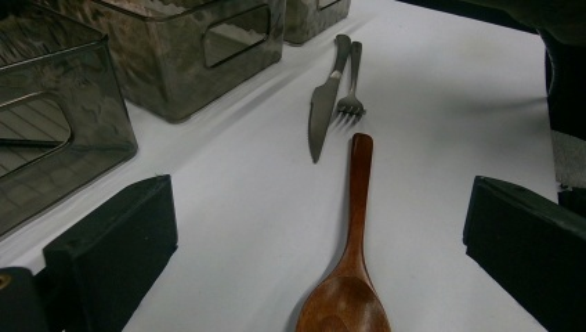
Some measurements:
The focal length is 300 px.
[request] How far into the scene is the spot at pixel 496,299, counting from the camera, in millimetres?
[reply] 155 millimetres.
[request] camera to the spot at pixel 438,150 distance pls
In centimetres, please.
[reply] Looks like 23.8 centimetres.
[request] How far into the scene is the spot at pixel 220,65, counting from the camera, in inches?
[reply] Depth: 9.3 inches.
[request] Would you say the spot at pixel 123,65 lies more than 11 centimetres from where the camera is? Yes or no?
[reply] Yes
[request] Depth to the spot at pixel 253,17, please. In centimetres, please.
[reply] Looks like 26.5 centimetres.
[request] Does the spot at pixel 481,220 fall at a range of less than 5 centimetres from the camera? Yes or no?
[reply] No
